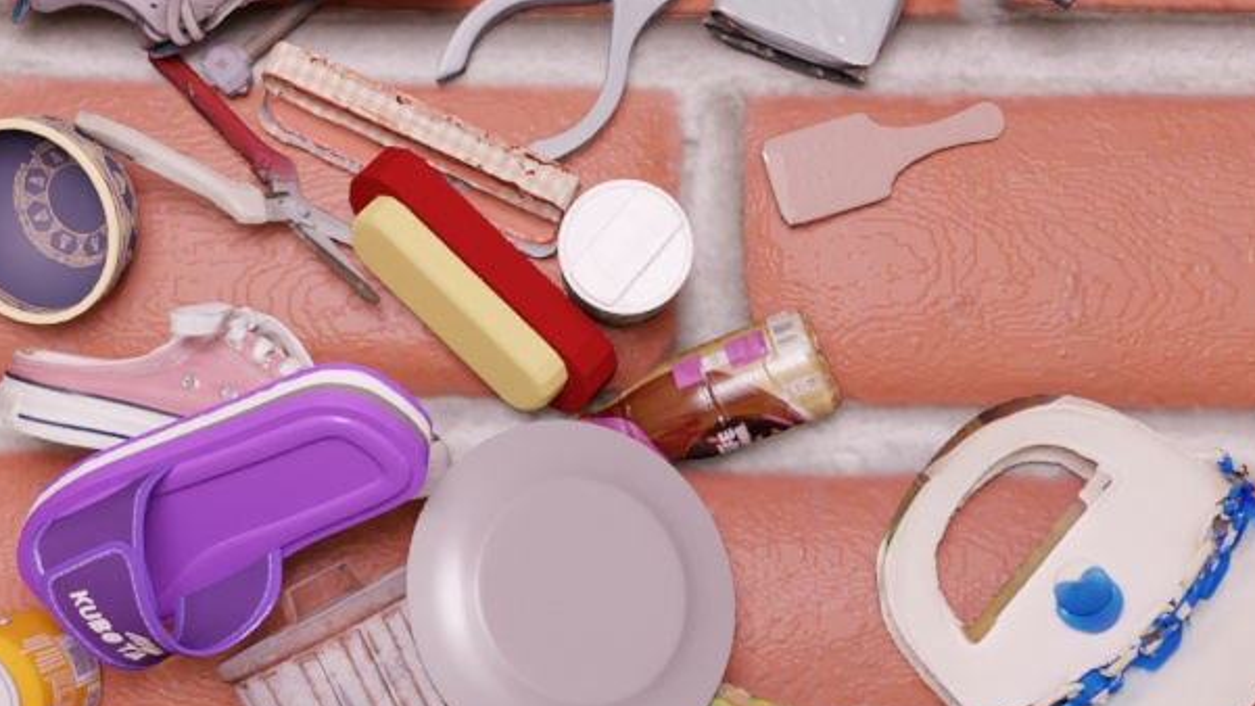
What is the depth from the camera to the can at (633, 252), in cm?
100.3
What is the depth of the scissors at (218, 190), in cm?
104.7
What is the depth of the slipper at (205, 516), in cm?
94.9
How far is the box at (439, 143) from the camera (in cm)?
104.3
